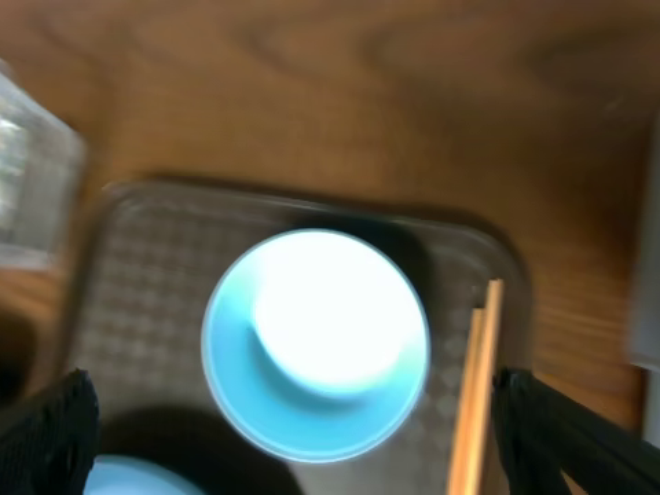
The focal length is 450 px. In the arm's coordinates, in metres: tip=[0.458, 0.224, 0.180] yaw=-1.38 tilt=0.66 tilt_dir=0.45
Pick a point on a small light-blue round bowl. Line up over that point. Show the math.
Small light-blue round bowl: at (316, 345)
Where the gripper would land: (345, 365)
Offset right in the image ≈ -0.017 m
Offset up in the image ≈ 0.011 m
Image right, in the arm's axes = (cos(yaw), sin(yaw)) = (cos(-1.38), sin(-1.38)) = (0.190, -0.982)
Image up, in the arm's axes = (-sin(yaw), cos(yaw)) = (0.982, 0.190)
Move = offset right × image right + offset up × image up = -0.017 × (0.190, -0.982) + 0.011 × (0.982, 0.190) = (0.008, 0.019) m
New position = tip + move = (0.458, 0.224) + (0.008, 0.019) = (0.466, 0.243) m
Length of the move = √(0.008² + 0.019²) = 0.021 m
Lined up before the move (within 0.02 m)? 0.021 ≥ 0.02, so no
